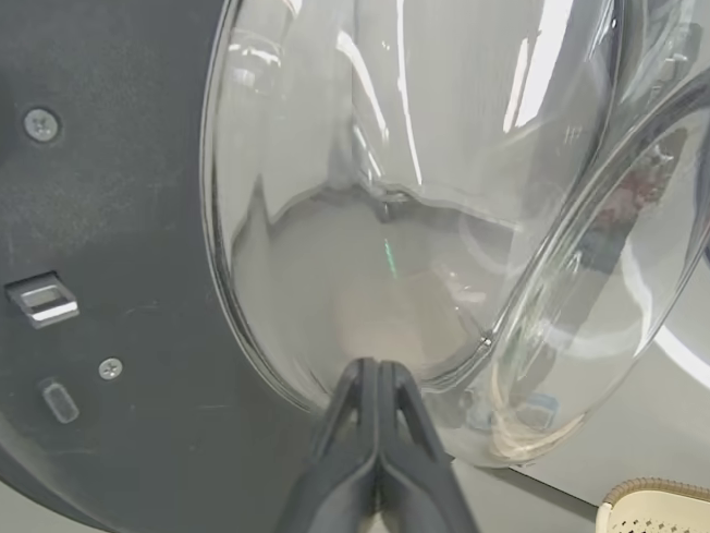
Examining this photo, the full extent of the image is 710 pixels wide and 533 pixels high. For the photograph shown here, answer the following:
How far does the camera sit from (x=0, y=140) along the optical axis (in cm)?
11.5

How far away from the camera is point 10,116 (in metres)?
0.114

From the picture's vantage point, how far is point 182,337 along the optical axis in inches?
6.16

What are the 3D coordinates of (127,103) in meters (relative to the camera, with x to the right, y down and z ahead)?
(-0.051, -0.037, 0.126)

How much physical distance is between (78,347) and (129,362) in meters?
0.014

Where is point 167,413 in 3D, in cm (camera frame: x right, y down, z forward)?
(-5.8, 4.6, 16.3)

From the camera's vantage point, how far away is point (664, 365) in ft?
1.514

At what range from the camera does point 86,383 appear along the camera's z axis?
0.145m

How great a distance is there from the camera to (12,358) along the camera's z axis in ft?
0.428

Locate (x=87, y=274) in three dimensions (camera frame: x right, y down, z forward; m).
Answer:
(-0.066, 0.002, 0.135)

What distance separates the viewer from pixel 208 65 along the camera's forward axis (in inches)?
5.24

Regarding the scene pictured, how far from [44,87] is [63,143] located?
0.012 metres

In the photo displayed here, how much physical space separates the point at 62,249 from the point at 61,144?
0.024 m

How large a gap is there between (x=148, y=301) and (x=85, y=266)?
19 millimetres

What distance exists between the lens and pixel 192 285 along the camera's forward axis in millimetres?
153

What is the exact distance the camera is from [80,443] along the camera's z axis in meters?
0.150
